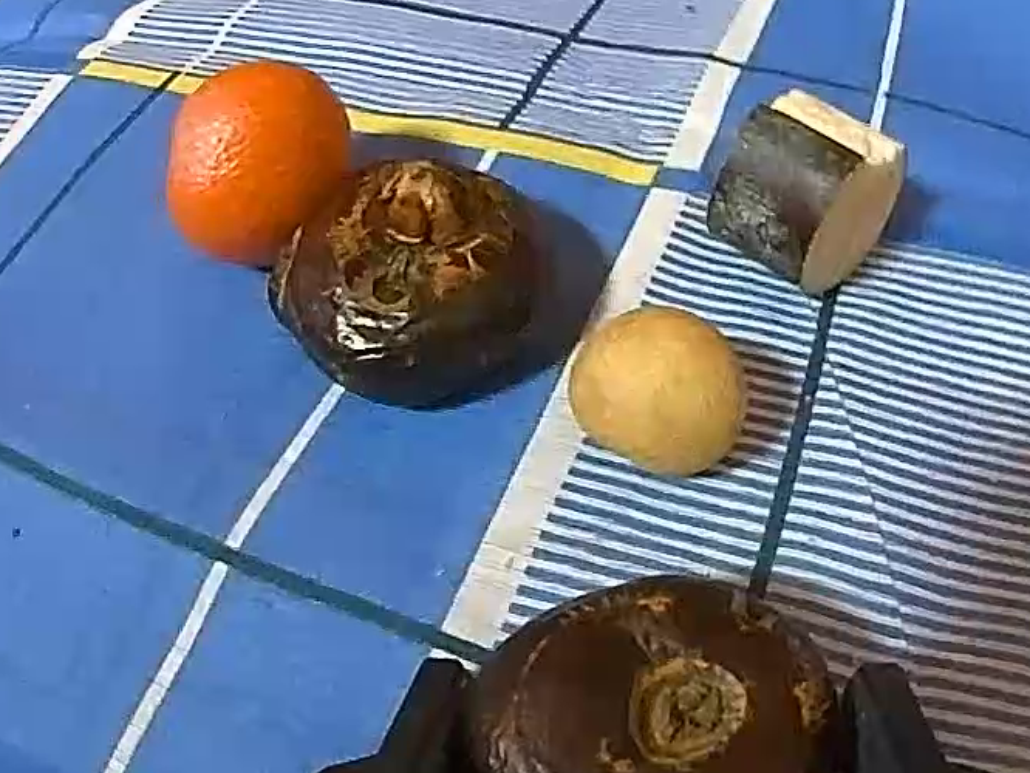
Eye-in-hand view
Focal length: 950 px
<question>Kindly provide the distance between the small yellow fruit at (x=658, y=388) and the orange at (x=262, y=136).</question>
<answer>8.4 centimetres.</answer>
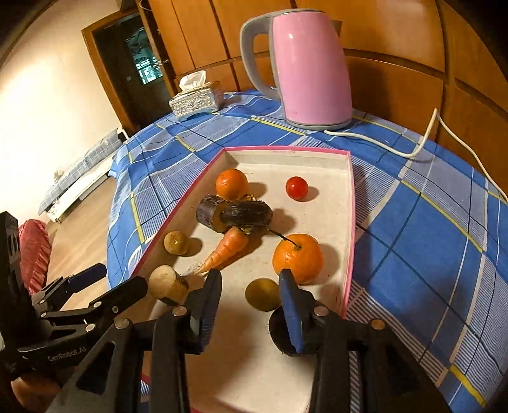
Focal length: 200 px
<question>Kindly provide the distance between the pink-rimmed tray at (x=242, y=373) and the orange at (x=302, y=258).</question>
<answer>10.1 centimetres.</answer>
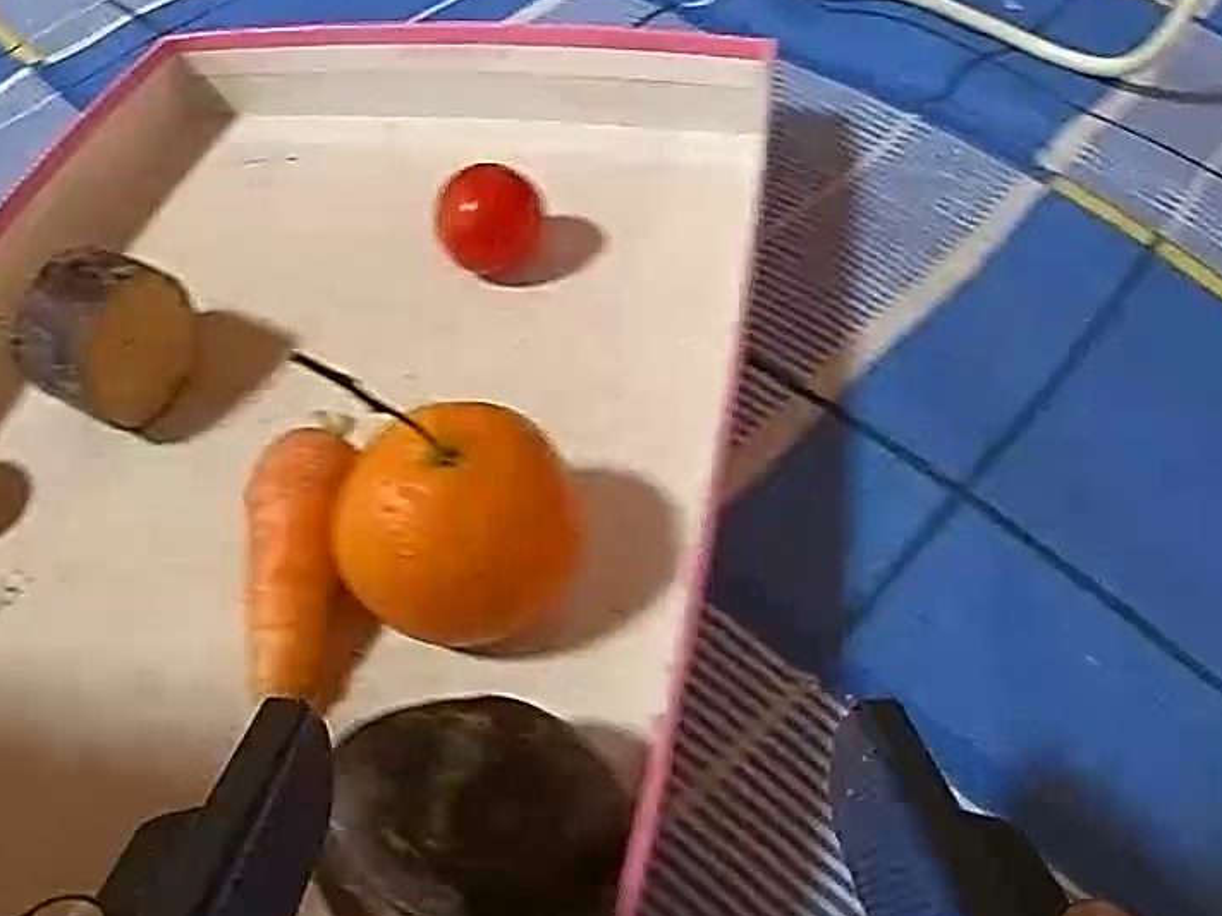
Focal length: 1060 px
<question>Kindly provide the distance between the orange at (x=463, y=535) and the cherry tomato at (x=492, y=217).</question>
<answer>9.5 centimetres.</answer>
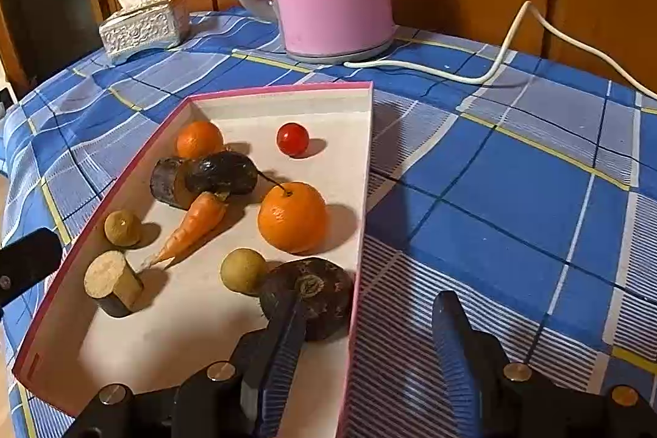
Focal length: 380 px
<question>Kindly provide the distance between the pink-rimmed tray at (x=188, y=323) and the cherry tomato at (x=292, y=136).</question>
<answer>15.5 centimetres.</answer>
